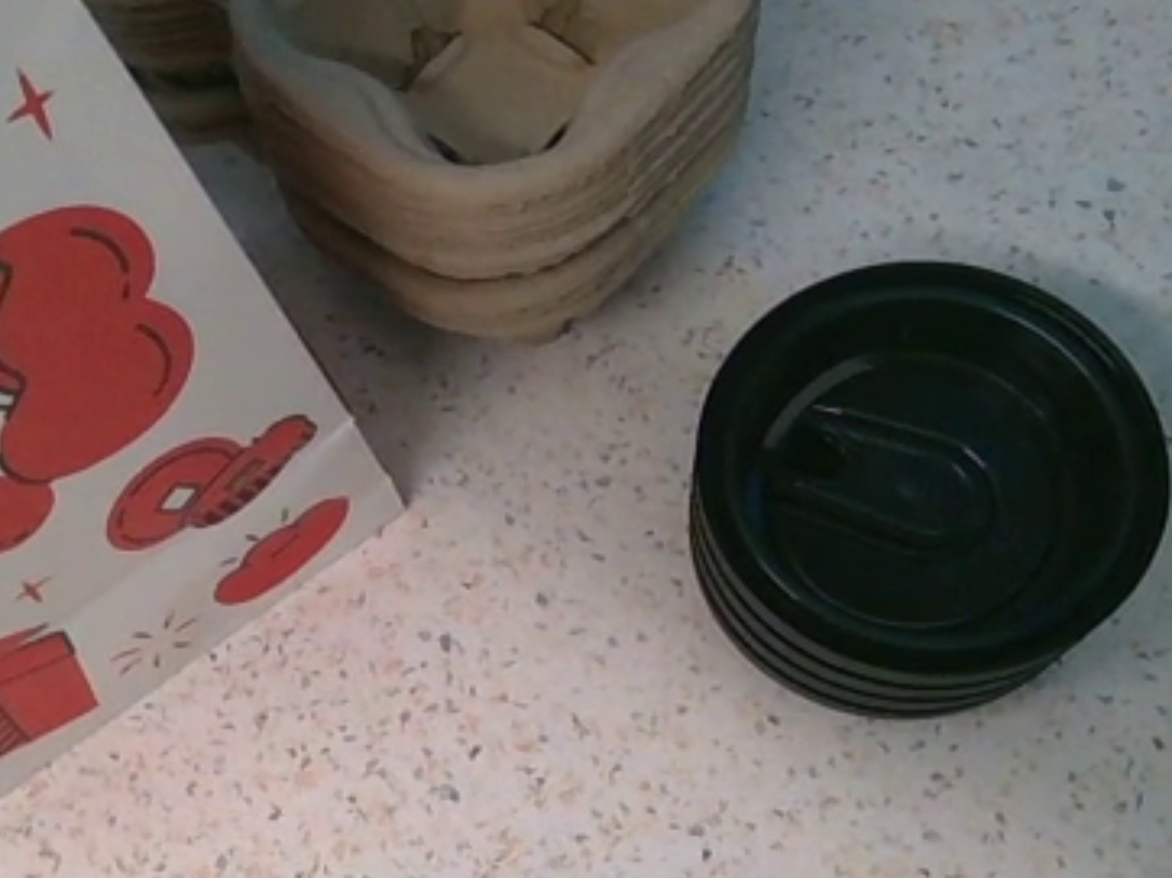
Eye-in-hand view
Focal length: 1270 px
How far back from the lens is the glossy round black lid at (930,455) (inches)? Roughly 10.5 in
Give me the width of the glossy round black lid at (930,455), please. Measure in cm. Roughly 8.9 cm
